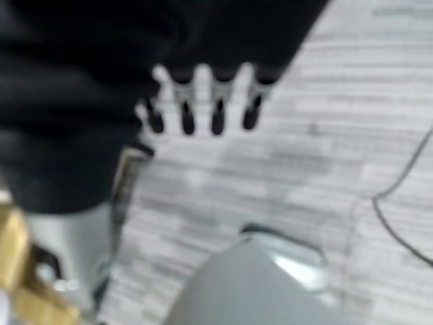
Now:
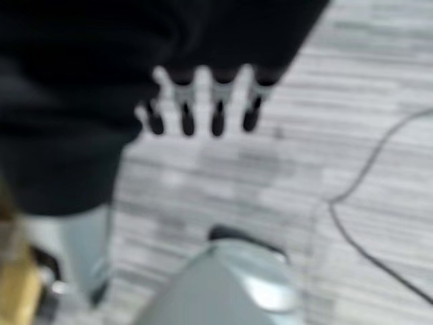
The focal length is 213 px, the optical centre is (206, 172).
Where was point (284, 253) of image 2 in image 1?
[320, 253]
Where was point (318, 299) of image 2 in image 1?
[358, 300]
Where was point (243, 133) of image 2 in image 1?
[274, 131]
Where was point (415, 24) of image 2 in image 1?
out of view
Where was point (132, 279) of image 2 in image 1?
[169, 273]
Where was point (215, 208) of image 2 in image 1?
[247, 206]
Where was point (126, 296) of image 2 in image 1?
[165, 288]
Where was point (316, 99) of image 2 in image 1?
[353, 91]
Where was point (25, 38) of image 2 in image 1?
on the gripper
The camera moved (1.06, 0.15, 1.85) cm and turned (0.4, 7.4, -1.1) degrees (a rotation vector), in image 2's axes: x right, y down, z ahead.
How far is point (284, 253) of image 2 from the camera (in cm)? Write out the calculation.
Same point in image 1: (320, 253)
Lens distortion: small
Corrected for the turn = (320, 253) rotated by (-0.4, -7.4, 1.1) degrees = (286, 252)
Disparity in x = 286 - 284 = 2 px, too small to triangulate
Depth by eye: about 53.0 cm
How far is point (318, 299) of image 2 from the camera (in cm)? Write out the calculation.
Same point in image 1: (358, 300)
Lens distortion: small
Corrected for the turn = (358, 300) rotated by (-0.4, -7.4, 1.1) degrees = (318, 295)
Disparity in y = 295 - 299 = -4 px, too small to triangulate
Depth by eye: about 49.2 cm
